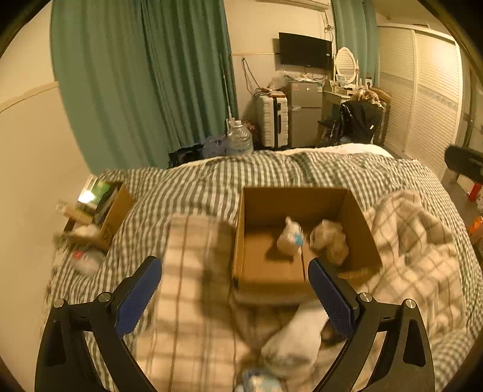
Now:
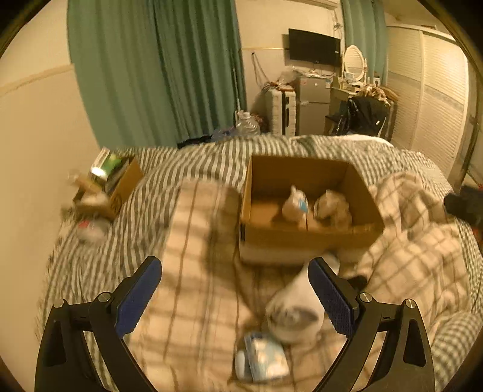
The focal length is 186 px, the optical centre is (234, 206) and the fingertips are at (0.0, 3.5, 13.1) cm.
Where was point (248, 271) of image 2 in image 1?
[243, 311]
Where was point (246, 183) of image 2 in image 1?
[238, 216]
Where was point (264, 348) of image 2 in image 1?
[261, 384]
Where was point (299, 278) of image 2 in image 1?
[294, 323]
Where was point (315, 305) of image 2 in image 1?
[308, 350]
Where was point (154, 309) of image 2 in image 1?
[155, 352]
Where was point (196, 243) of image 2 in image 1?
[190, 285]
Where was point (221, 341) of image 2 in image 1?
[220, 377]
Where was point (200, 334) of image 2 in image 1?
[201, 373]
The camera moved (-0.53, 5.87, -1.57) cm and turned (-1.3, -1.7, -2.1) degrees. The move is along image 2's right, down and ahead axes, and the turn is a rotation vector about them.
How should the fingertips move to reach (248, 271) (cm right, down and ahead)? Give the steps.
Same point in image 1: (243, 311)
Lens distortion: too large to triangulate
Depth: about 29.0 cm
Right of the camera: about 2.3 cm
Down from the camera: about 10.6 cm
From the fingertips = (right, down, depth) - fingertips = (2.3, 10.6, 29.0) - (0.0, 3.5, 13.1) = (2.3, 7.1, 15.9) cm
Is that point where the fingertips would close? no
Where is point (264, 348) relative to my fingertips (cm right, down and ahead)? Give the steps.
Same point in image 1: (261, 384)
Lens distortion: too large to triangulate
Depth: about 18.3 cm
Right of the camera: about 3.8 cm
Down from the camera: about 18.1 cm
From the fingertips = (right, down, depth) - fingertips = (3.8, 18.1, 18.3) - (0.0, 3.5, 13.1) = (3.8, 14.6, 5.2) cm
Is that point where the fingertips would close? no
